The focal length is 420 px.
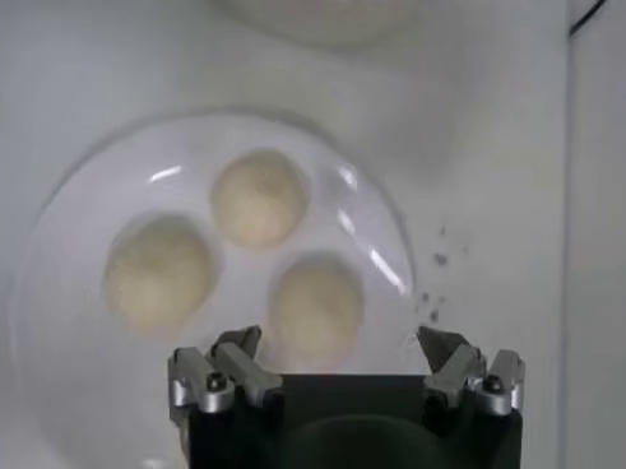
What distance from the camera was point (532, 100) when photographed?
0.473 meters

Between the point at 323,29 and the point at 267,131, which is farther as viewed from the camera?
the point at 323,29

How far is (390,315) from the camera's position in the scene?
37.7 centimetres

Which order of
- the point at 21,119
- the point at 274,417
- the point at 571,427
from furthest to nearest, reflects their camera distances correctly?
the point at 571,427 → the point at 21,119 → the point at 274,417

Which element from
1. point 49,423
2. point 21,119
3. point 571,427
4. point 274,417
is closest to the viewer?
point 274,417

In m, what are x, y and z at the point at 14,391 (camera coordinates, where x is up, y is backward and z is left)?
(-0.116, -0.313, 0.221)

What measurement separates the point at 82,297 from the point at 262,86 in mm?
239

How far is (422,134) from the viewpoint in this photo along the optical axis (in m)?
0.432

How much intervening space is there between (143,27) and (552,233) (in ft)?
1.499

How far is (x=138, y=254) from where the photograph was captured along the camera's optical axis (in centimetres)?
30.8

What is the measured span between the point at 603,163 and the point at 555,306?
0.513 ft

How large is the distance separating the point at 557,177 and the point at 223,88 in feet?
1.213

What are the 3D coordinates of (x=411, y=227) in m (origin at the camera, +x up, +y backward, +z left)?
(0.007, -0.413, -0.096)

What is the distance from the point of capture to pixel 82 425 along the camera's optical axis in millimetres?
315

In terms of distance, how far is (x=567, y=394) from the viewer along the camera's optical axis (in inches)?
16.57

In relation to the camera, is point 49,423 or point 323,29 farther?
point 323,29

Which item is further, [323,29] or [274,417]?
[323,29]

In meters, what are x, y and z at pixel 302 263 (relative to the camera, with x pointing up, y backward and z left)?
(-0.026, -0.376, 0.009)

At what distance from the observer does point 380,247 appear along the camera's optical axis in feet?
1.249

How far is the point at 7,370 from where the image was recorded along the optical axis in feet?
1.030

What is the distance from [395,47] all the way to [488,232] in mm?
215

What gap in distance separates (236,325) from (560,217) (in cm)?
36.5

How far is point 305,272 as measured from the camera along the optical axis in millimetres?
376
